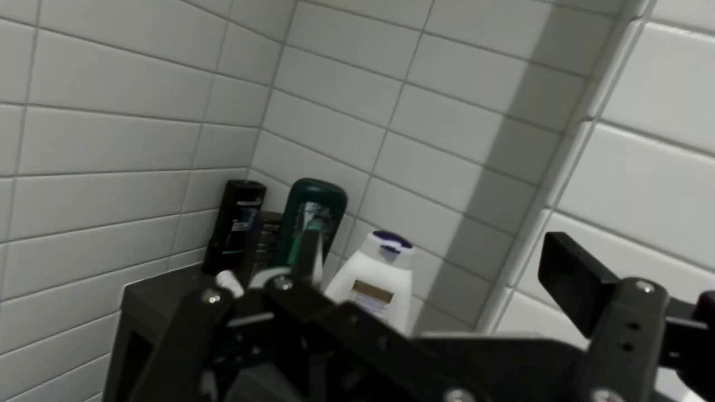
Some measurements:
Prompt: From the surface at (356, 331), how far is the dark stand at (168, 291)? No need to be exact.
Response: My estimate is 62 cm.

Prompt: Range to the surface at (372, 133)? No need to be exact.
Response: That's 64 cm.

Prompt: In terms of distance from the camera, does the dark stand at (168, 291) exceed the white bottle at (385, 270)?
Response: Yes.

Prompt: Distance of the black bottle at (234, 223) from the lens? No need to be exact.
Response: Maybe 69 cm.

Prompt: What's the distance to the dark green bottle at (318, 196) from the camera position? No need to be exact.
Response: I'd estimate 59 cm.

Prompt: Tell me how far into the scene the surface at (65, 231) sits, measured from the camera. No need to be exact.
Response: Its depth is about 47 cm.

